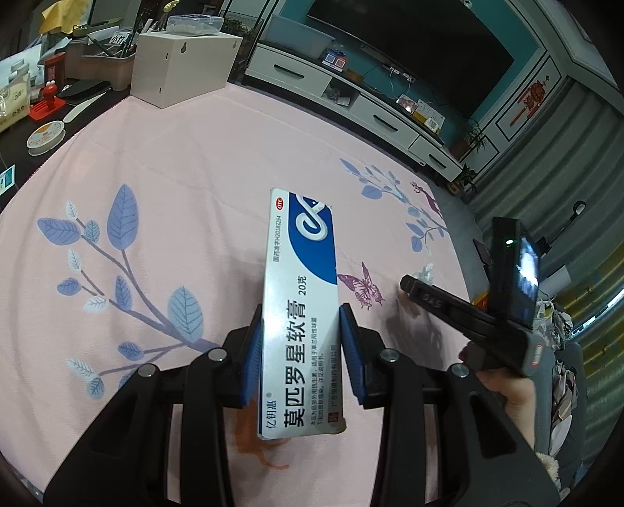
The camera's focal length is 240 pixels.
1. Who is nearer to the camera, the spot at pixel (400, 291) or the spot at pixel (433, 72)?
That's the spot at pixel (400, 291).
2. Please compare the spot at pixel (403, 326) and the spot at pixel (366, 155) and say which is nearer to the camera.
The spot at pixel (403, 326), by the look of it.
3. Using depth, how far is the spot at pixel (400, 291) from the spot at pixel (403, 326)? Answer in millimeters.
About 47 millimeters apart.
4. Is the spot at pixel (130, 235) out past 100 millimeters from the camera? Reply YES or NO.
YES
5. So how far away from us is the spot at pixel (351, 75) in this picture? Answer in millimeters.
I'd say 1403 millimeters.
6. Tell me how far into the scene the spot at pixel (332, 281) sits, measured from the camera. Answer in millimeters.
It's roughly 123 millimeters from the lens.
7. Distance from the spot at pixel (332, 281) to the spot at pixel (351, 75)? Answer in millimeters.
~1865 millimeters
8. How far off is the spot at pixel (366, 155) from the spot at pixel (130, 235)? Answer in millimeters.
Approximately 450 millimeters.
